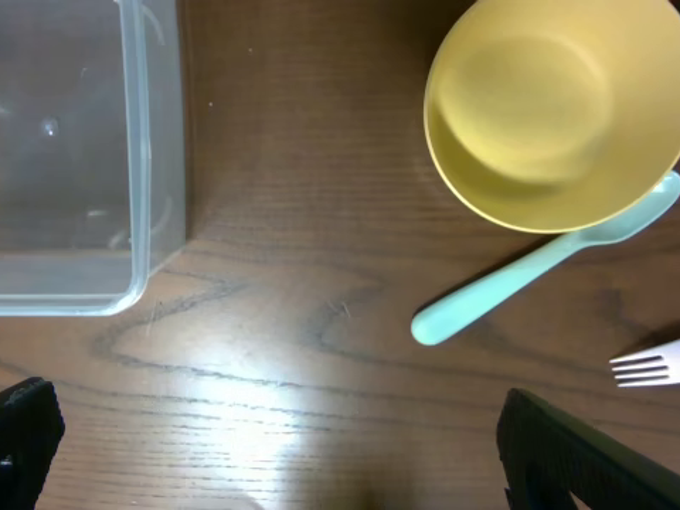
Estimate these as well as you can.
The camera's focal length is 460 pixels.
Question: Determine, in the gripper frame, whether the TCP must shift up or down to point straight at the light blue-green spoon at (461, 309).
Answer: down

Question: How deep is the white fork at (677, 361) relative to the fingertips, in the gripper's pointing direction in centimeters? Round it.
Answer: 14

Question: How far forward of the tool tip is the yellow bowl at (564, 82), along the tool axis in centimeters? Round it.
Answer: 19

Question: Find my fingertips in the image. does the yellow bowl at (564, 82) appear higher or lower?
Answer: higher

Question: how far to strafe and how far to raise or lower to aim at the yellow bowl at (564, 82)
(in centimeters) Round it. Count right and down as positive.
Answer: 16, -5

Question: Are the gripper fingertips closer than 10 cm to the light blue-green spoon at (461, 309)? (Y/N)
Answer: N

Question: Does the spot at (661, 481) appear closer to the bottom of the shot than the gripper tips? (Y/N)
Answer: Y

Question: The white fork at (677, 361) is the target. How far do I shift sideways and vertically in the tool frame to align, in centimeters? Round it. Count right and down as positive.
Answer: 23, 9

